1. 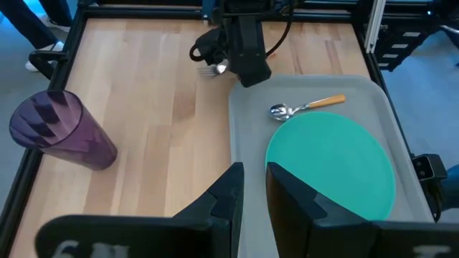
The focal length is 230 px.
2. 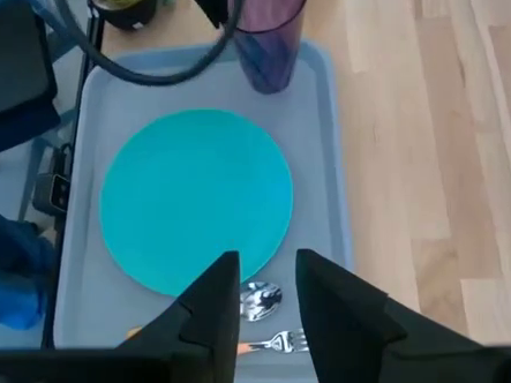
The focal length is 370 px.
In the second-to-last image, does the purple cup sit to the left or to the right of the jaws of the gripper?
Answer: Left.
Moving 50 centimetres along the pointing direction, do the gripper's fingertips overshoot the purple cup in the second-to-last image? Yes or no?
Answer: Yes.
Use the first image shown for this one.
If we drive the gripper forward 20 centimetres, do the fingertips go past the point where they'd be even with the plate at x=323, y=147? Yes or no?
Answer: No.
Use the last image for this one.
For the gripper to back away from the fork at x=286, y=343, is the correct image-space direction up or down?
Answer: Up.
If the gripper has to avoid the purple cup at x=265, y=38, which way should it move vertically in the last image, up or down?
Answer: Down.
